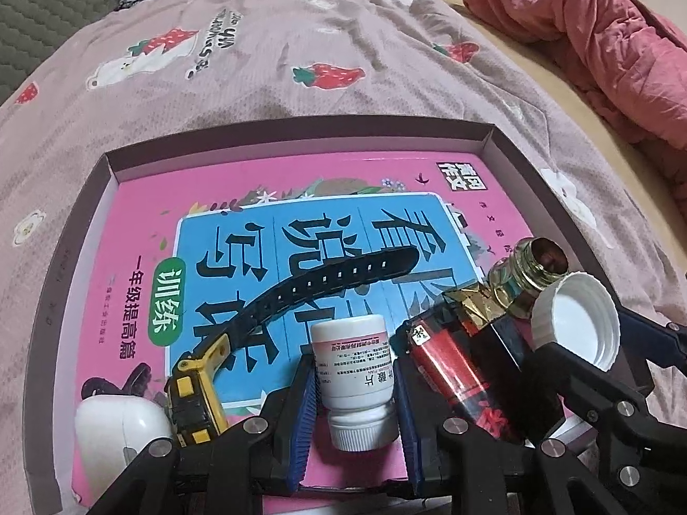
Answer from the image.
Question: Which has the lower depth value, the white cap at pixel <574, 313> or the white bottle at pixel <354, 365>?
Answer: the white bottle

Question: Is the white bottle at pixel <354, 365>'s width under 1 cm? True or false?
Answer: false

